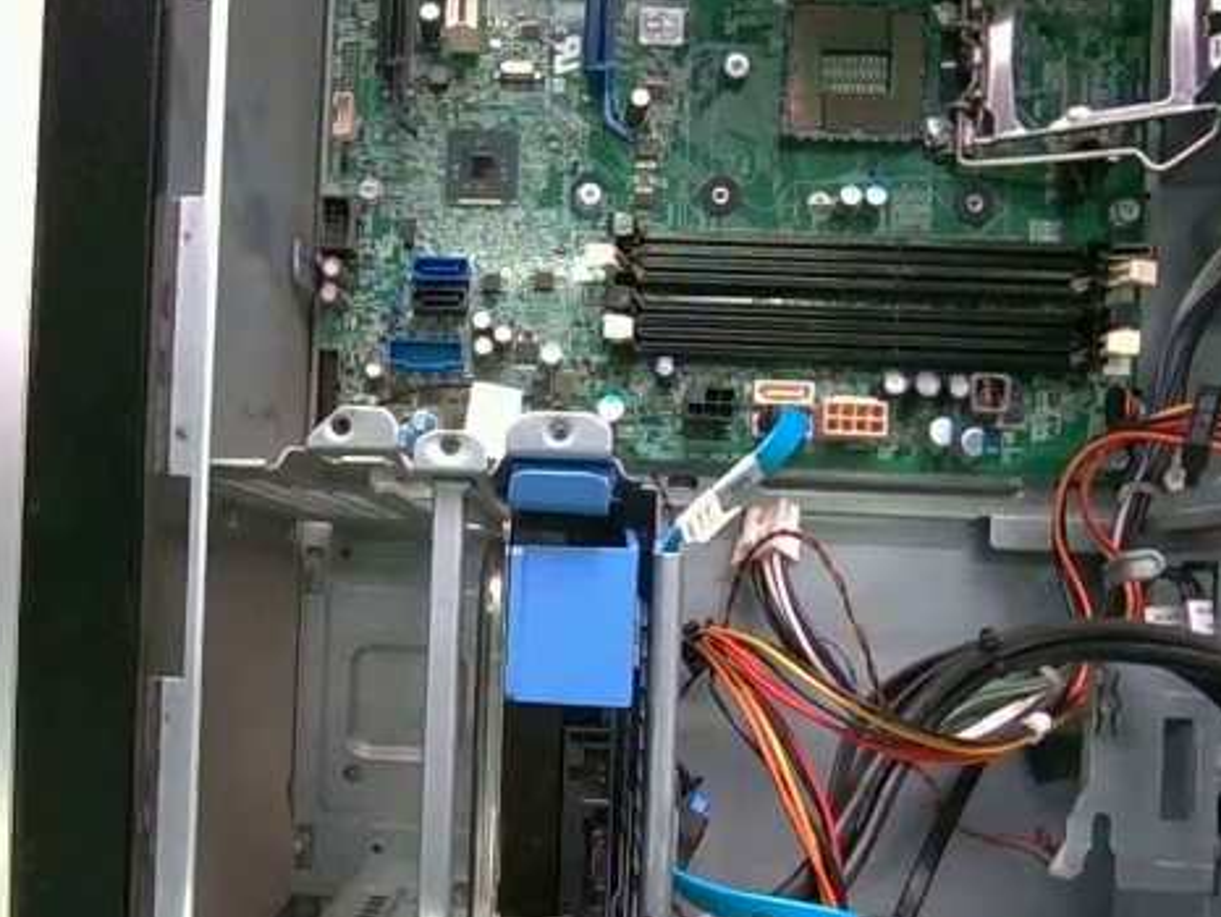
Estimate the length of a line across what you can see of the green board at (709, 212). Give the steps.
Real size ≈ 23.2 cm
Opposite edges: (355, 212), (1141, 212)
Size in the image = 1141 - 355 = 786 px
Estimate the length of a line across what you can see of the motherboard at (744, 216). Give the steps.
Real size ≈ 24.1 cm
Opposite edges: (323, 216), (1143, 216)
Size in the image = 1143 - 323 = 820 px
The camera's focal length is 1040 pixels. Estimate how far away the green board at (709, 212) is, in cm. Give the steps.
Distance from the camera = focal length × real size / size in the image = 1040 × 23.2 / 786 = 30.7 cm
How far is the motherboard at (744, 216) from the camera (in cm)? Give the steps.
Distance from the camera = focal length × real size / size in the image = 1040 × 24.1 / 820 = 30.6 cm
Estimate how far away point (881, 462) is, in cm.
30.8
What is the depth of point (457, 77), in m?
0.311
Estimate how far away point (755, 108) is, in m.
0.308
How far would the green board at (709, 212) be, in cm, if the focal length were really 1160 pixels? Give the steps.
Distance from the camera = focal length × real size / size in the image = 1160 × 23.2 / 786 = 34.2 cm
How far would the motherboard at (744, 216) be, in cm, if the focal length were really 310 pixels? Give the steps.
Distance from the camera = focal length × real size / size in the image = 310 × 24.1 / 820 = 9.1 cm
